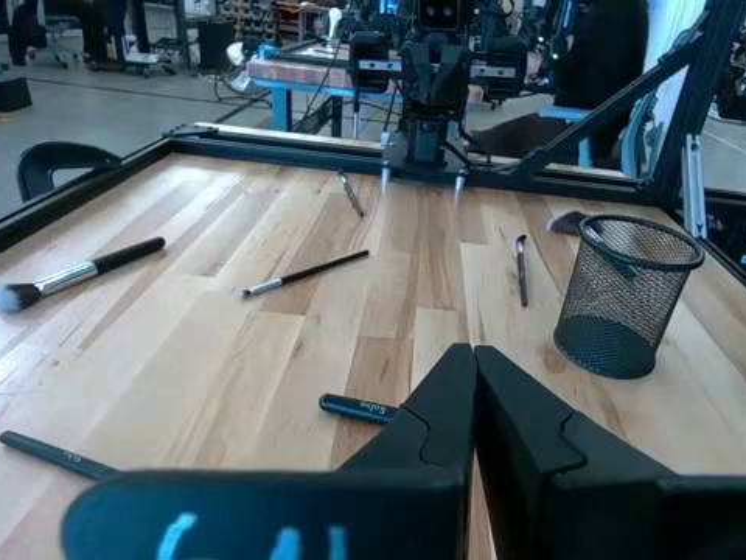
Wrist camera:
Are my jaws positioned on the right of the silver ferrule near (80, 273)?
Yep
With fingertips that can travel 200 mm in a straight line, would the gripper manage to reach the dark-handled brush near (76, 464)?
Nope
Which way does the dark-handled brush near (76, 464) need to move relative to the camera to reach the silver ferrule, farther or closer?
Farther
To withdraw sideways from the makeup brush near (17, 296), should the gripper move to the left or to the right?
Right
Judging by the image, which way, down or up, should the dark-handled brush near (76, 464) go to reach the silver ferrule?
Up
